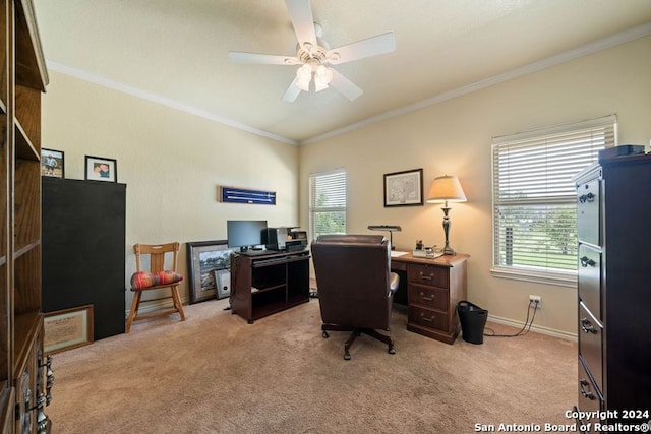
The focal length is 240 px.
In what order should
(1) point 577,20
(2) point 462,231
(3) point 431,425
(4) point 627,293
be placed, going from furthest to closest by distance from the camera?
(2) point 462,231, (1) point 577,20, (3) point 431,425, (4) point 627,293

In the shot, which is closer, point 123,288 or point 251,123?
point 123,288

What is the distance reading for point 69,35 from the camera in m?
2.00

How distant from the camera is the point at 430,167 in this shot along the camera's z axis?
3.06m

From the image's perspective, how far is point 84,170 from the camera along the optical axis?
101 inches

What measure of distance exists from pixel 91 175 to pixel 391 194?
11.7ft

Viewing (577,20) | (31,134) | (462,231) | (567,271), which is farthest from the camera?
(462,231)

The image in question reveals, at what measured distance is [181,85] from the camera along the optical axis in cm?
277

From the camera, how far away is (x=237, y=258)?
2881 mm

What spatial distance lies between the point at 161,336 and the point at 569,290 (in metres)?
3.89

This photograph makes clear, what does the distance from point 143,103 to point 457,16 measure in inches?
134

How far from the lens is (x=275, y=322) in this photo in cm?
270

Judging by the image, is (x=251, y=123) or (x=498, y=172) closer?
(x=498, y=172)

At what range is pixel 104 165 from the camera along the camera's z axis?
2662mm

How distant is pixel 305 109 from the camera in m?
3.35

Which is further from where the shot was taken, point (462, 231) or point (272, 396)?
point (462, 231)

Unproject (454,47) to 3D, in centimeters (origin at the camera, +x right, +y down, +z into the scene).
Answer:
(114, -151, 213)

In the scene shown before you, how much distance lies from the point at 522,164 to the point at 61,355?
459 centimetres

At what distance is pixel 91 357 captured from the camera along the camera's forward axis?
2.00 metres

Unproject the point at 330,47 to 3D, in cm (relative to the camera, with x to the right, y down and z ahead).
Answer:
(4, -148, 210)

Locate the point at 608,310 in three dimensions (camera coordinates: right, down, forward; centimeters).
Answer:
(96, 32, 82)

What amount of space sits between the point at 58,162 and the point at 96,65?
3.38 ft

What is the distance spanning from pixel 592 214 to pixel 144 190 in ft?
12.6
